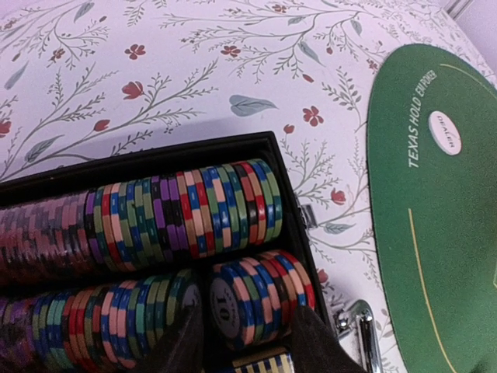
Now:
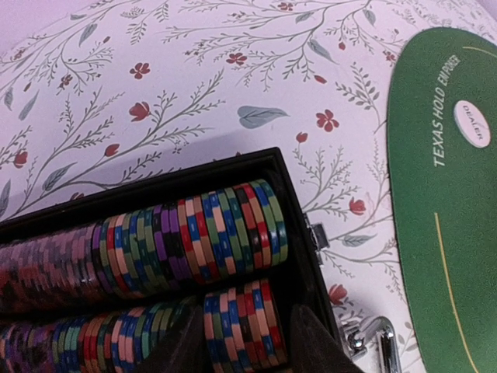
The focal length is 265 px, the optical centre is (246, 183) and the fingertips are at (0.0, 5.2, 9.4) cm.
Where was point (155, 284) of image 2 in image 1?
[149, 254]
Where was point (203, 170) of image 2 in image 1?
[201, 146]
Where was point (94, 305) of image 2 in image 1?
[80, 277]
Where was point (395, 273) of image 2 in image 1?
[372, 262]
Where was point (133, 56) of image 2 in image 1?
[129, 37]
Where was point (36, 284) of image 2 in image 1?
[18, 253]
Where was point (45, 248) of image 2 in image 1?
[31, 213]
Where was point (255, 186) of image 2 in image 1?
[253, 163]
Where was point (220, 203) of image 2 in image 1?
[220, 175]
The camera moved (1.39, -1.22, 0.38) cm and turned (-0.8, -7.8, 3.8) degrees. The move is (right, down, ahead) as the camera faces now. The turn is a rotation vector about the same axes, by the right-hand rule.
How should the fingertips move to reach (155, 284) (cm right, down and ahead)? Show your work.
In image 1: (149, 254)
Lens distortion: noticeable, but triangulation still works here
Without the rotation = (149, 254) rotated by (0.8, 7.8, -3.8) degrees = (193, 252)
Disparity in x = 193 − 155 = 38 px
Pixels from centre = 193 − 246 = -53 px
Depth = (focal length × move right − pixels from centre × move ahead) ÷ disparity = (265 × 1.39 − (-53) × 0.38) ÷ 38 = (368.35 − (-20.14)) ÷ 38 = 388.49 ÷ 38 = 10.2 cm
Right of the camera ≈ -3.8 cm
Down from the camera ≈ 4.3 cm
Offset = (right, down, depth) − fingertips = (-3.8, 4.3, 10.2) − (0.0, 5.2, 9.4) = (-3.8, -0.9, 0.8) cm
Between the fingers? maybe
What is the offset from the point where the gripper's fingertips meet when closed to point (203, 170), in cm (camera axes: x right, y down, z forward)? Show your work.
In image 1: (201, 146)
Lens distortion: small
Without the rotation = (201, 146) rotated by (0.8, 7.8, -3.8) degrees = (235, 145)
Disparity in x = 235 − 203 = 32 px
Pixels from centre = 235 − 246 = -11 px
Depth = (focal length × move right − pixels from centre × move ahead) ÷ disparity = (265 × 1.39 − (-11) × 0.38) ÷ 32 = (368.35 − (-4.18)) ÷ 32 = 372.53 ÷ 32 = 11.6 cm
Right of the camera = (x − centre x) × depth ÷ focal length = (203 − 246) × 11.6 ÷ 265 = -1.9 cm
Down from the camera = (y − centre y) × depth ÷ focal length = (170 − 183) × 11.6 ÷ 265 = -0.6 cm
Offset = (right, down, depth) − fingertips = (-1.9, -0.6, 11.6) − (0.0, 5.2, 9.4) = (-1.9, -5.8, 2.2) cm
Between the fingers? no
